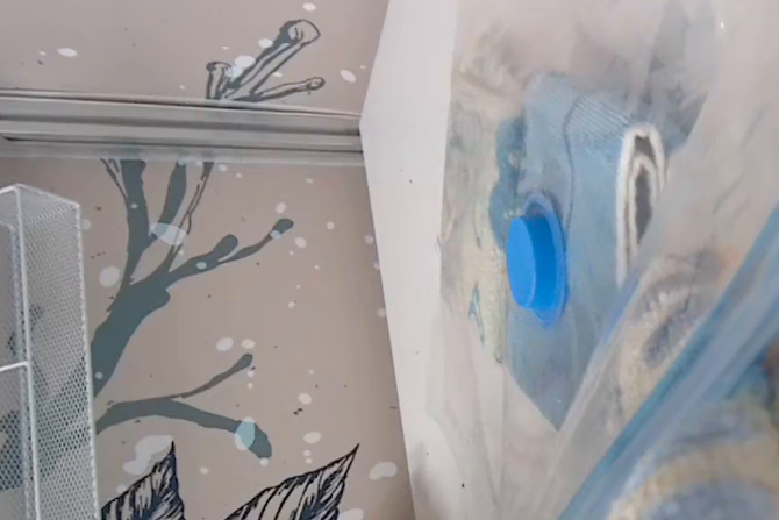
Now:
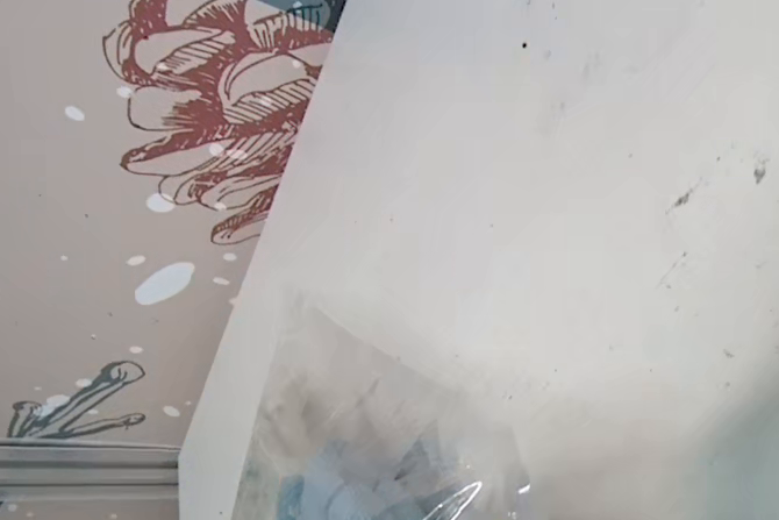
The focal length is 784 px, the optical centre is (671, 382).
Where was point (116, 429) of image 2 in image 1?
[300, 94]
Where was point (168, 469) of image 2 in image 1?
[350, 136]
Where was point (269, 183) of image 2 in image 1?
out of view
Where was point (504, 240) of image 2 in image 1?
out of view
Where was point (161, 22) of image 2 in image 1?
out of view
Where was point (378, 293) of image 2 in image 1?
out of view
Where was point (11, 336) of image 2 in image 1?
out of view
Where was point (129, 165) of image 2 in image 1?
out of view
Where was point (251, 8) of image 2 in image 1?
out of view
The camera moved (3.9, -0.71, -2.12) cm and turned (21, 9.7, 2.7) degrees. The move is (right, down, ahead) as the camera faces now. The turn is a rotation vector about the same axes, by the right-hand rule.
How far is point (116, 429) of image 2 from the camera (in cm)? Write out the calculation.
In image 1: (300, 94)
Lens distortion: small, but non-square pixels can throw off triangulation
Estimated depth ~ 79.1 cm
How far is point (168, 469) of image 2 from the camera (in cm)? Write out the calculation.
In image 1: (350, 136)
Lens distortion: small, but non-square pixels can throw off triangulation
Estimated depth ~ 83.9 cm
